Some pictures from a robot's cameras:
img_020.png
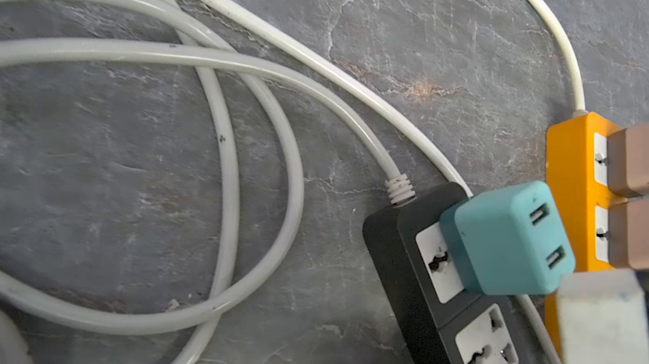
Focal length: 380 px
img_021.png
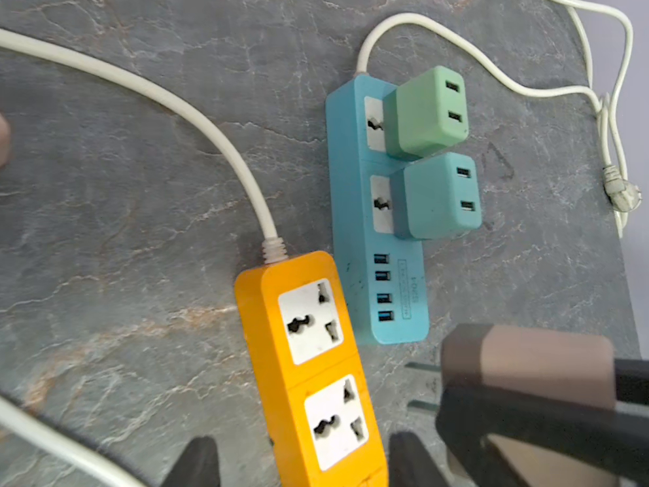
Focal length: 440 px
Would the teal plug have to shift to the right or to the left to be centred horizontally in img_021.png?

left

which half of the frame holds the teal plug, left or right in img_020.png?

right

